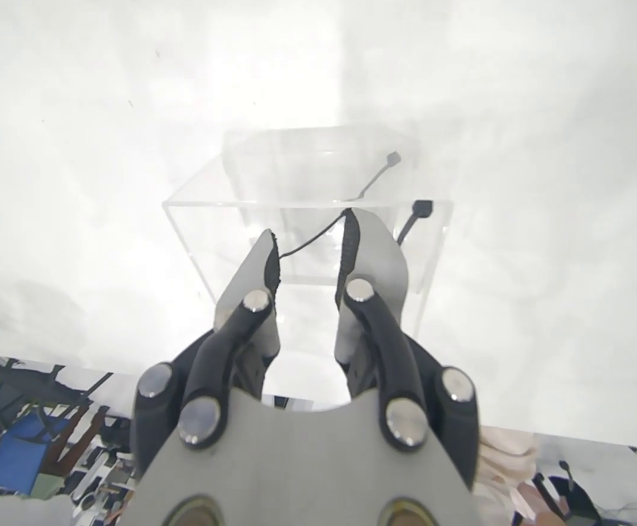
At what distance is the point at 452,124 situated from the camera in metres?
0.096

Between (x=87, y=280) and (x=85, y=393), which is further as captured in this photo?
(x=85, y=393)

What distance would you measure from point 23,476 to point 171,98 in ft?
9.147

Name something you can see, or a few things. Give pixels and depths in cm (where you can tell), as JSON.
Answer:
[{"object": "small clear plastic box", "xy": [308, 204]}, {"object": "thin black strap", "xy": [329, 228], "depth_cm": 13.9}]

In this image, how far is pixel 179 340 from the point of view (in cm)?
25.9

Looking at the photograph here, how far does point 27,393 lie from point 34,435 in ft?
0.859

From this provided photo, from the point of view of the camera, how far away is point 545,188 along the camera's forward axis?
0.109m

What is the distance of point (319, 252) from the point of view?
15.2cm

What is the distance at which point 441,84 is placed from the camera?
0.087 metres

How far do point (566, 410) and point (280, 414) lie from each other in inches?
11.40

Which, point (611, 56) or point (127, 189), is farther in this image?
point (127, 189)

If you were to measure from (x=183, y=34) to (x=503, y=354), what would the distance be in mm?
253

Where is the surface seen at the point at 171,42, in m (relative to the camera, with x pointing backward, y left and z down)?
(-0.086, 0.052, -0.079)

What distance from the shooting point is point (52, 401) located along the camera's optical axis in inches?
71.36

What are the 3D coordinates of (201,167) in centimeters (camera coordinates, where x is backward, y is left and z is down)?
(-12.2, 5.5, -4.6)

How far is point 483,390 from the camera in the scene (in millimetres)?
239

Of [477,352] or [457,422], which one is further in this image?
[477,352]

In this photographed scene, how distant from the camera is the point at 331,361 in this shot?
243 millimetres
